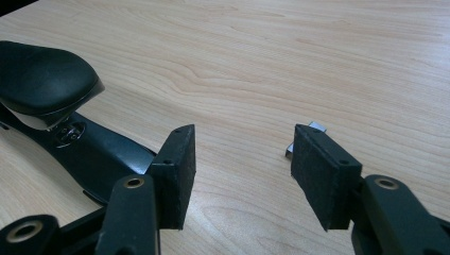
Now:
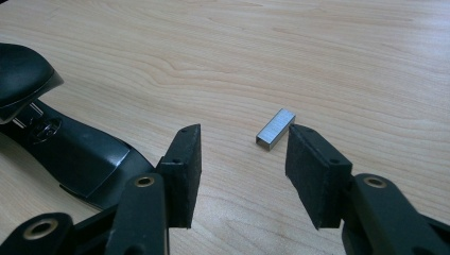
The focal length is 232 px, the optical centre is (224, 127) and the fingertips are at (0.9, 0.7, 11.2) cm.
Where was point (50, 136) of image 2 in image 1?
[74, 140]
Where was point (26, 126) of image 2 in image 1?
[51, 130]
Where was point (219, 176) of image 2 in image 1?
[247, 190]
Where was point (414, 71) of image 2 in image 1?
[448, 88]
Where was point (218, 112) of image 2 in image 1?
[243, 122]
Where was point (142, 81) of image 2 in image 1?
[165, 87]
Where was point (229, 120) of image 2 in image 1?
[256, 131]
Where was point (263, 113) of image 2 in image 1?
[291, 125]
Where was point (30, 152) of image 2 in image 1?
[53, 156]
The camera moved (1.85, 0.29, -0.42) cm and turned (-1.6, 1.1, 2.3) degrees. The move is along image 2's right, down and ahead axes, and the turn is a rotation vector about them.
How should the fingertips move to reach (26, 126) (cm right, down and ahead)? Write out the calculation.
Match in image 1: (51, 130)
Lens distortion: small, but there's too little parallax to triangulate reliably
Depth ≈ 18.0 cm
Right of the camera ≈ -15.6 cm
Down from the camera ≈ 0.0 cm
Offset = (right, down, depth) - fingertips = (-15.6, 0.0, 18.0) - (0.9, 0.7, 11.2) = (-16.5, -0.7, 6.8) cm
Between the fingers? no
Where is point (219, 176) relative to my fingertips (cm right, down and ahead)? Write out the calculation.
Match in image 1: (247, 190)
Lens distortion: small
Corrected for the turn = (247, 190) rotated by (1.6, -1.1, -2.3) degrees = (245, 182)
Disparity in x = 245 - 219 = 26 px
Pixels from centre = 245 - 224 = 21 px
Depth = (focal length * move right - pixels from centre * move ahead) / disparity = (232 * 1.85 - 21 * (-0.42)) / 26 = (429.2 - (-8.82)) / 26 = 438.02 / 26 = 16.8 cm
Right of the camera = (x - centre x) * depth / focal length = (219 - 224) * 16.8 / 232 = -0.4 cm
Down from the camera = (y - centre y) * depth / focal length = (176 - 127) * 16.8 / 232 = 3.5 cm
Offset = (right, down, depth) - fingertips = (-0.4, 3.5, 16.8) - (0.9, 0.7, 11.2) = (-1.3, 2.8, 5.6) cm
Between the fingers? no
